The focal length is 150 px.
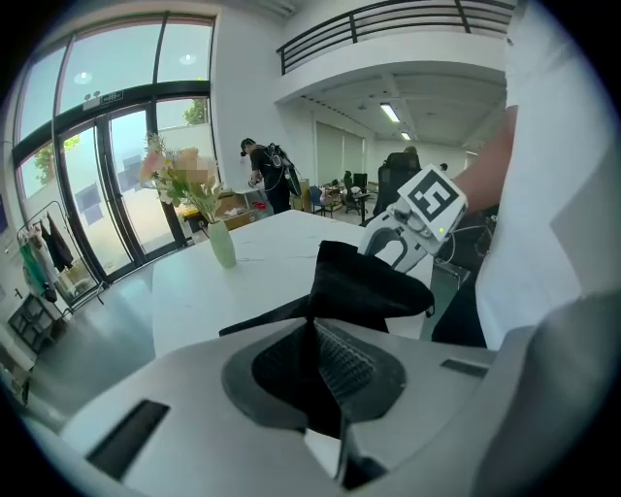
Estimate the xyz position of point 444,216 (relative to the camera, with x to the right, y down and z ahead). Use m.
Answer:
(0.170, -0.039, 0.144)

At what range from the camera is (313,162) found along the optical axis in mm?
3428

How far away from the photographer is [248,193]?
6.931 ft

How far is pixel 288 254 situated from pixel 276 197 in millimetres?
1409

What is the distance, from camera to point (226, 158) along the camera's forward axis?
2.05 meters

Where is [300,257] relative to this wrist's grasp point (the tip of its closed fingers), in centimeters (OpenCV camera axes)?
(-3.3, -2.5, 29.5)

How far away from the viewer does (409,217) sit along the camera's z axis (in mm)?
190

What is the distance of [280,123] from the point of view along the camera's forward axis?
97.10 inches

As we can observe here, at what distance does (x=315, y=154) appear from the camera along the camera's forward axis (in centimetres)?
338.2

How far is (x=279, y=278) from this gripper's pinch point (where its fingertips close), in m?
0.24

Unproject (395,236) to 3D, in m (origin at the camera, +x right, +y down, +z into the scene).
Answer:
(0.150, -0.020, 0.235)

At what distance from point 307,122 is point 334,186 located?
1868mm

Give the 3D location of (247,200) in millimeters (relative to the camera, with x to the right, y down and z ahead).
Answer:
(-952, -732, 2117)

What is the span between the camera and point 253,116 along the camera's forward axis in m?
2.06

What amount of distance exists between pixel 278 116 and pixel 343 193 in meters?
2.51

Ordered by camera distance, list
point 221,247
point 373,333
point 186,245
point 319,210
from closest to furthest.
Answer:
point 373,333 → point 221,247 → point 186,245 → point 319,210

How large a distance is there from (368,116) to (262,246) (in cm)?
505.3

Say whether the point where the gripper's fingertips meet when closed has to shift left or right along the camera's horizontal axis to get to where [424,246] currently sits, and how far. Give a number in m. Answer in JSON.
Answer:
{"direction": "right", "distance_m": 0.163}

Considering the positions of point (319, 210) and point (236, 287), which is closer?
point (236, 287)

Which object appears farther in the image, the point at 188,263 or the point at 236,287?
the point at 188,263

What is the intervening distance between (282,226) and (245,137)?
8.607 ft

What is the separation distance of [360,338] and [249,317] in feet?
0.76

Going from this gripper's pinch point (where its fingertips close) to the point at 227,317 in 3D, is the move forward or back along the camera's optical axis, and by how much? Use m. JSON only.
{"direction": "forward", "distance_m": 0.130}

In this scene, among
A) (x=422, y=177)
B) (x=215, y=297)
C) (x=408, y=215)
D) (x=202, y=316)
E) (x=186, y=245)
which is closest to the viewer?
(x=422, y=177)

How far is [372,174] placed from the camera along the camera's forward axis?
4783 millimetres

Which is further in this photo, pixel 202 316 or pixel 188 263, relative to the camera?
pixel 188 263

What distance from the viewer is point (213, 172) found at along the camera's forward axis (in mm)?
279
